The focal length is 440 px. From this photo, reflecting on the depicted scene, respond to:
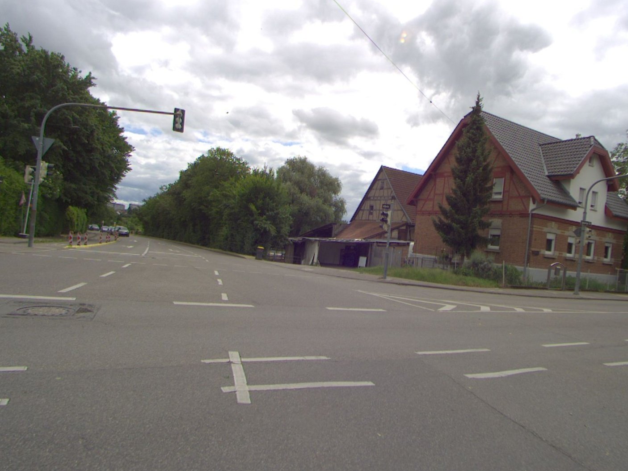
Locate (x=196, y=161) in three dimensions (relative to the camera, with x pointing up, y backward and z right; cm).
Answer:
(922, -5869, -1508)

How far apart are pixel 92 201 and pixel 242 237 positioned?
14.2 m

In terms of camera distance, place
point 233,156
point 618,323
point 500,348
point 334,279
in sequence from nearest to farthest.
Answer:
point 500,348 → point 618,323 → point 334,279 → point 233,156

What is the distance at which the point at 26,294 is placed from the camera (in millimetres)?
7653

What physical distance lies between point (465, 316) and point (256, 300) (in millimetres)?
4958

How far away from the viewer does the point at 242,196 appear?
38213mm

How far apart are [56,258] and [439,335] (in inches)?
512

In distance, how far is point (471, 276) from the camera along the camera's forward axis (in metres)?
21.1

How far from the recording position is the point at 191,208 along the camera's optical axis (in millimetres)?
64815

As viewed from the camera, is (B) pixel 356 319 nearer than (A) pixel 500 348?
No

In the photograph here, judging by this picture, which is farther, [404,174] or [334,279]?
[404,174]

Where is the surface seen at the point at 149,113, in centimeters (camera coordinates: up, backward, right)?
(500, -1945, -696)

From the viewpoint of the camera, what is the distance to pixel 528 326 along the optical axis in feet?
32.1

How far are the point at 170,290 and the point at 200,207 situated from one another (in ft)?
173

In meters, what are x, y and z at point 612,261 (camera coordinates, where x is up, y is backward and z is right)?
(-1.65, -28.15, 19.95)

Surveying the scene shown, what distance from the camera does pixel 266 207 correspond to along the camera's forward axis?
1507 inches

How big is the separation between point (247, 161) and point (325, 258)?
24.5 metres

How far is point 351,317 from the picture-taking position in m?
8.72

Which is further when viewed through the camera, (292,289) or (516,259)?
(516,259)

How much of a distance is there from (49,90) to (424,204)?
2937 centimetres

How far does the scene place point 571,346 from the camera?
8.02 metres

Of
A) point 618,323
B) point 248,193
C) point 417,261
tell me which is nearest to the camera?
point 618,323

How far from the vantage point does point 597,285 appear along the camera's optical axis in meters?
24.7
